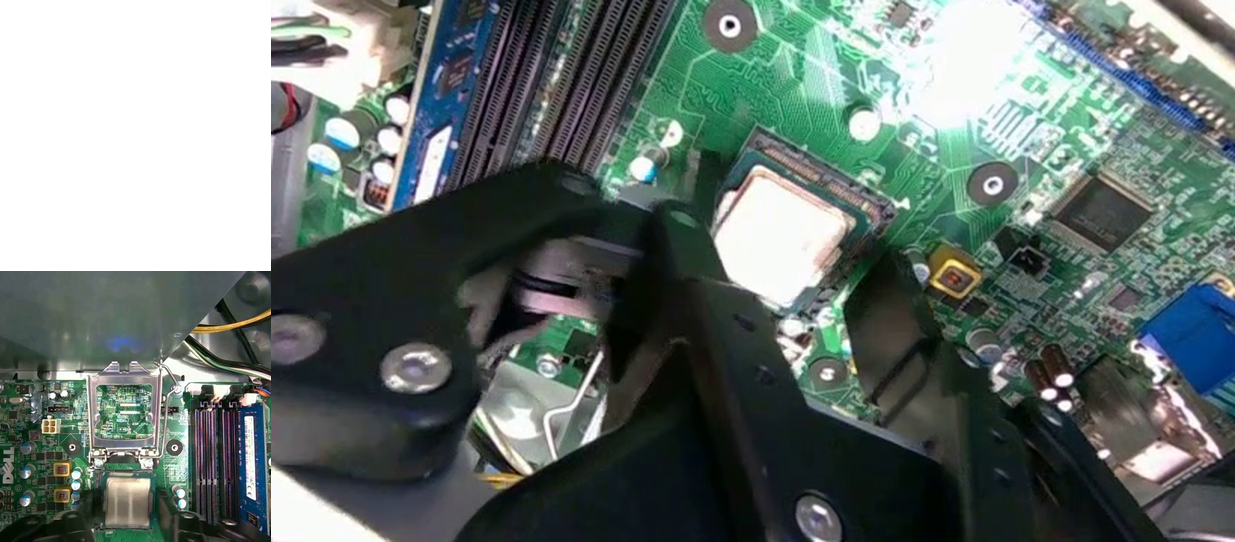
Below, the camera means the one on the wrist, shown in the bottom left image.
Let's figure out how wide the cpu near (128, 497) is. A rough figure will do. 3 cm.
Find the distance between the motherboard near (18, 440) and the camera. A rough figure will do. 16 cm.
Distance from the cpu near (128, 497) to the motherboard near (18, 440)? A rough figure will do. 9 cm.
